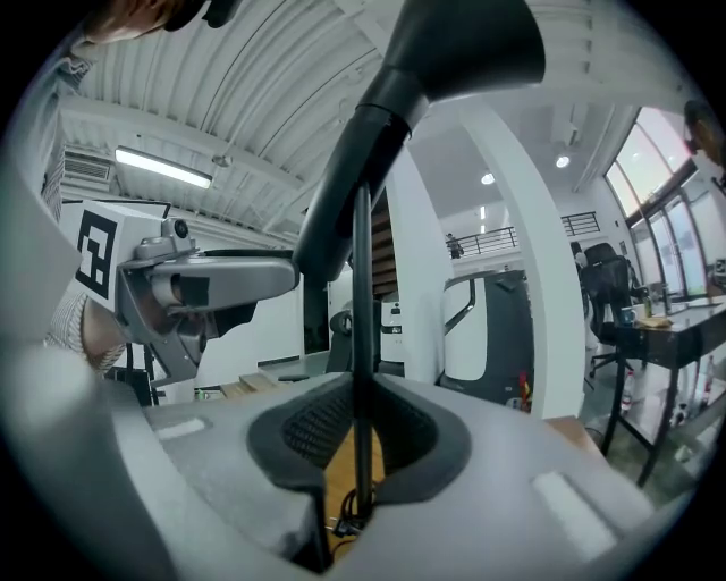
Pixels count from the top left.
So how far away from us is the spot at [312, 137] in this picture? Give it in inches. Close to 55.2 inches.
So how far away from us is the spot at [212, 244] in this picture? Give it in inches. Close to 98.0 inches.
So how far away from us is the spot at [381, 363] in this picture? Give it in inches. Close to 81.0 inches.
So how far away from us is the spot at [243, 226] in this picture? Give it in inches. Close to 109.4 inches.
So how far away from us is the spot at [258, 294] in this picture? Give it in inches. Close to 4.0 inches.
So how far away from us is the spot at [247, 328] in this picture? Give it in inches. Close to 106.5 inches.
